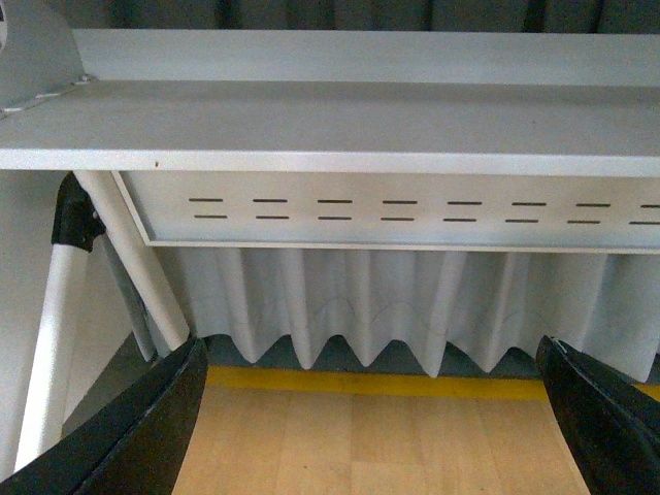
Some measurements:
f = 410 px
If I'm looking through this camera, how far away is the white table leg at x=135, y=259? roughly 56.6 centimetres
How far are the spot at pixel x=405, y=213 and the spot at pixel x=35, y=406 from each other? roughly 47.8 centimetres
Tell me how far into the scene the spot at pixel x=220, y=326 sits, measured from the camera. roughly 81.0 centimetres
Can you tell me which is farther away, the spot at pixel x=35, y=406 or the spot at pixel x=413, y=270? the spot at pixel x=413, y=270
I want to know how far the white table leg at x=135, y=259 is from the spot at pixel x=220, y=326. roughly 28.4 centimetres
I want to know how far the spot at pixel x=651, y=304 is from the camera. roughly 66.3 centimetres
How far does the camera sit from the spot at pixel x=405, y=213? roughly 55.3 centimetres
I'd like the distance from the camera to the spot at pixel x=534, y=17. roughly 51.5 centimetres
